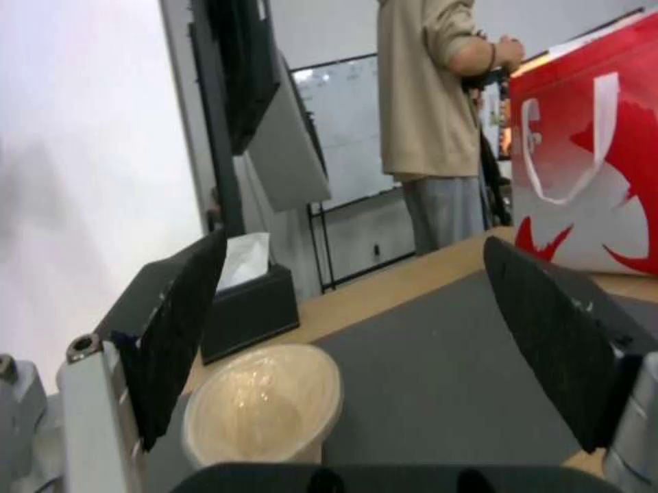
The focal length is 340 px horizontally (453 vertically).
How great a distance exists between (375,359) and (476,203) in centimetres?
96.8

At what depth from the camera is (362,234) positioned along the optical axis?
11.028ft

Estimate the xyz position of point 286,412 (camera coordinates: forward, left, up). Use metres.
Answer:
(0.374, 0.049, -0.138)

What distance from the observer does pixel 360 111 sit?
2984 millimetres

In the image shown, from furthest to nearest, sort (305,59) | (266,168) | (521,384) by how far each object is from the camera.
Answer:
1. (305,59)
2. (266,168)
3. (521,384)

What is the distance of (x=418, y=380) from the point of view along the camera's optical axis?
0.42 metres

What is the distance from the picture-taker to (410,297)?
2.211 ft

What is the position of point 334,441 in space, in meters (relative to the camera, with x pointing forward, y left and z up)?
(0.359, -0.005, -0.156)

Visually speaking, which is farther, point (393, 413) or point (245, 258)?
point (245, 258)

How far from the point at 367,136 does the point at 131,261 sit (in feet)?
8.38

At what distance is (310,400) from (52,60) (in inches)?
29.21

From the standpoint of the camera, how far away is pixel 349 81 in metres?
2.93

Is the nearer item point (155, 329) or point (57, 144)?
point (155, 329)

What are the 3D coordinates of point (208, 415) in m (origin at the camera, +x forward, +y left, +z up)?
(0.342, 0.125, -0.130)

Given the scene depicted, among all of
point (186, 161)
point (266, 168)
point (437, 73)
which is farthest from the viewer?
point (266, 168)

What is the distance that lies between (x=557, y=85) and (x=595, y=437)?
0.55 meters

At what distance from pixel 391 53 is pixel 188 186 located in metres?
0.92

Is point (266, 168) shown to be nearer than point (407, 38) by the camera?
No

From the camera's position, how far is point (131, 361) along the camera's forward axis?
75 mm

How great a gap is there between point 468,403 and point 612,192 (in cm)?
34.9

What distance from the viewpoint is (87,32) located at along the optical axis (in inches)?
26.66

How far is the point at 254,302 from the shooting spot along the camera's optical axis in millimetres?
655

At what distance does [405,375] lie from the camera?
1.420 ft
